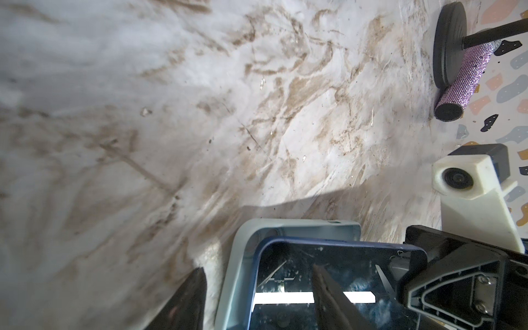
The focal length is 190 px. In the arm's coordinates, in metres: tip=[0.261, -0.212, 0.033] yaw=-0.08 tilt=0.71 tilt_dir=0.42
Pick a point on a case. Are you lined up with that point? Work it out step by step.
Case: at (239, 256)
Spot straight below the gripper: (245, 268)
Error right in the picture ≈ -0.001 m
Error up in the picture ≈ 0.006 m
Picture right, in the arm's axes = (cos(yaw), sin(yaw)) = (cos(-0.08), sin(-0.08)) = (0.997, -0.080)
Picture up, in the arm's axes = (-sin(yaw), cos(yaw)) = (0.080, 0.997)
Move = error right × picture right + error up × picture up = -0.001 × (0.997, -0.080) + 0.006 × (0.080, 0.997) = (-0.001, 0.006) m
Goal = tip + move = (0.261, -0.212) + (-0.001, 0.006) = (0.260, -0.206) m
Distance to move = √((-0.001)² + 0.006²) = 0.006 m
Lined up (within 0.02 m)? 0.006 < 0.02, so yes
